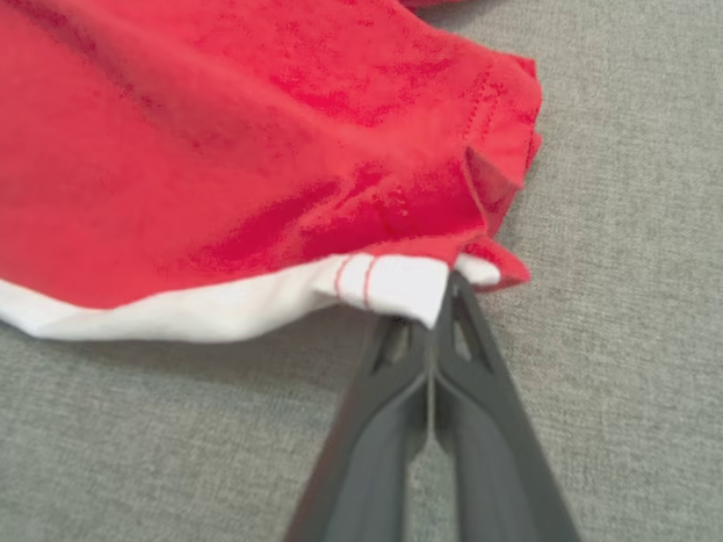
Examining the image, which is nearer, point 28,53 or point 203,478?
point 203,478

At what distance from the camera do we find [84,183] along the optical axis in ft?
0.465

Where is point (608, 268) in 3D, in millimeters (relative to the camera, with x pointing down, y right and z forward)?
(-1, 63, 141)

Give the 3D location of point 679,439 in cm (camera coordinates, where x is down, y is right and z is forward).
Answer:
(3.7, 7.0, 12.2)

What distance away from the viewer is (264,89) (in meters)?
0.137

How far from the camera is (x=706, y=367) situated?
0.421 feet

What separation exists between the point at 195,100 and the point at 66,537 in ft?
0.322

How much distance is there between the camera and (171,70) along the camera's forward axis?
0.138 m

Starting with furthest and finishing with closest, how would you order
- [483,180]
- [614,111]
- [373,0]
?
[614,111] > [373,0] > [483,180]

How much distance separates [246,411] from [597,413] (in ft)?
0.257

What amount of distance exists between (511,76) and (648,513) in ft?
0.350

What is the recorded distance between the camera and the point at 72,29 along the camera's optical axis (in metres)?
0.146

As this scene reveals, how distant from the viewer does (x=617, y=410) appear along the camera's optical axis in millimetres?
125

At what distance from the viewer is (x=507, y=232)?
0.148 meters

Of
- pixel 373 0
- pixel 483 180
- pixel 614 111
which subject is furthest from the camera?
pixel 614 111

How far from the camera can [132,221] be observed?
139mm

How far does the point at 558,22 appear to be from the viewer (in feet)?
0.635

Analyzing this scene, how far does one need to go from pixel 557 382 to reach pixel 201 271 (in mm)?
85

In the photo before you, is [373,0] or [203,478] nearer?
[203,478]

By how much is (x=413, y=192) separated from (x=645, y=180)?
7.9 centimetres

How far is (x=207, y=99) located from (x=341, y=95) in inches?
1.27

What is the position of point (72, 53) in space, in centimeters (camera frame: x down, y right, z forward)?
(-5.5, -7.3, 14.7)

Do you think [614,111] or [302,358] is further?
[614,111]
